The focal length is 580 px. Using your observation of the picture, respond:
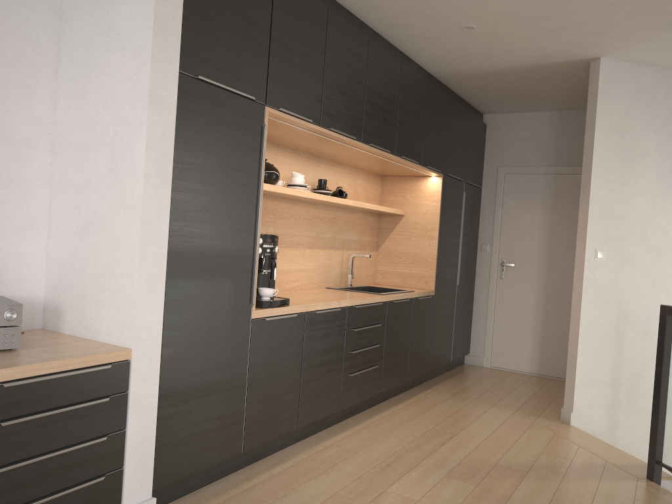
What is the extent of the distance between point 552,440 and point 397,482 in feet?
4.69

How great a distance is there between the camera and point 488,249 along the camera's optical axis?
6220mm

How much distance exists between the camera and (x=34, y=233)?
257 cm

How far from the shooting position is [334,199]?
426 cm

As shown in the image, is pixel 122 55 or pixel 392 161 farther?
pixel 392 161

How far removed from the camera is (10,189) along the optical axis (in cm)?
247

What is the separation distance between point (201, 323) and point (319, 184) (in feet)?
6.18

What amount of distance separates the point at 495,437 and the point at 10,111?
3.37 metres

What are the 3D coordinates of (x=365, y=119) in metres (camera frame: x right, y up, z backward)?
(0.19, 0.89, -3.88)

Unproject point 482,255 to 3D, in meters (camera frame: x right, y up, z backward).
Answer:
(1.57, -0.04, -6.25)

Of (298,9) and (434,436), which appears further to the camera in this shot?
(434,436)

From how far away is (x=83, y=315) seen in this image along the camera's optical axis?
98.0 inches

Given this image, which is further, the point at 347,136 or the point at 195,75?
the point at 347,136

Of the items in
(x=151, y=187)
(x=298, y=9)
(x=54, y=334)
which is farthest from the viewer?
(x=298, y=9)

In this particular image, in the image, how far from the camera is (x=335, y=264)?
485 cm

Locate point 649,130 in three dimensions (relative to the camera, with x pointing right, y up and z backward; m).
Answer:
(2.34, 0.91, -4.35)

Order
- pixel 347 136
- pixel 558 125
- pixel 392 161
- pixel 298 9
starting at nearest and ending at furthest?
pixel 298 9 < pixel 347 136 < pixel 392 161 < pixel 558 125

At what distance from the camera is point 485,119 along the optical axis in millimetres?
6258

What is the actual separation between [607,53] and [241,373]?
3.37 meters

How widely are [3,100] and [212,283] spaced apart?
115 cm

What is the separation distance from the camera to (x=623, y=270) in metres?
4.34

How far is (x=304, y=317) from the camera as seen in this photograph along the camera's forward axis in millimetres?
3406

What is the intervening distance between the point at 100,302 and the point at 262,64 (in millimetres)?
1390
